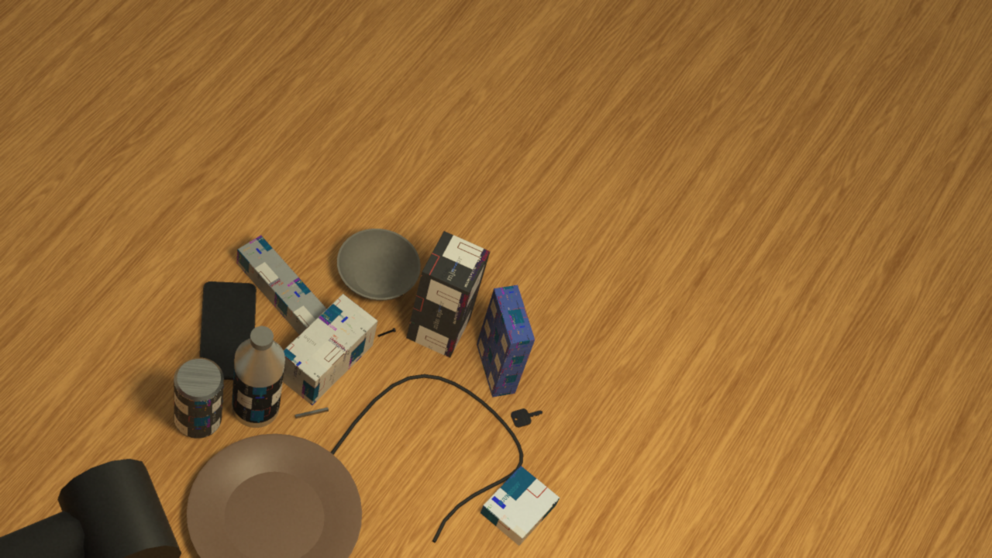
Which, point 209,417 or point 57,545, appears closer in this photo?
point 57,545

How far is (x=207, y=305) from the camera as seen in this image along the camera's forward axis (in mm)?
2416

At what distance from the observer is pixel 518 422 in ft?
7.889

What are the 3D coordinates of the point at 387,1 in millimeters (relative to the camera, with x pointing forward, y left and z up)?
(2783, 181, 464)

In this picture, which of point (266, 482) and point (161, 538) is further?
point (266, 482)

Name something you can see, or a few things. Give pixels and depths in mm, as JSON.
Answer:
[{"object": "box", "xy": [447, 294], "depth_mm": 2312}]

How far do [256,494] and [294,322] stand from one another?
0.884ft

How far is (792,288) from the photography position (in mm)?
2611

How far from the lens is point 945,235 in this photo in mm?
2717

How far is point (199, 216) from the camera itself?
2503 mm

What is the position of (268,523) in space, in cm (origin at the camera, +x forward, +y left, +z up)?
(226.0, 30.9, -33.2)

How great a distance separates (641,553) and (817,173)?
76.6cm

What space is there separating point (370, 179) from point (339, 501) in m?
0.552

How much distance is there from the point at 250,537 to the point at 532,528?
38.6 cm

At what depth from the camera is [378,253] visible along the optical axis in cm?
251.1

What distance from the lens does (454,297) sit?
2.311 meters

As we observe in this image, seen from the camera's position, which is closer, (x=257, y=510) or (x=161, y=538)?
(x=161, y=538)

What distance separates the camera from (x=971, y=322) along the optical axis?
8.641 ft
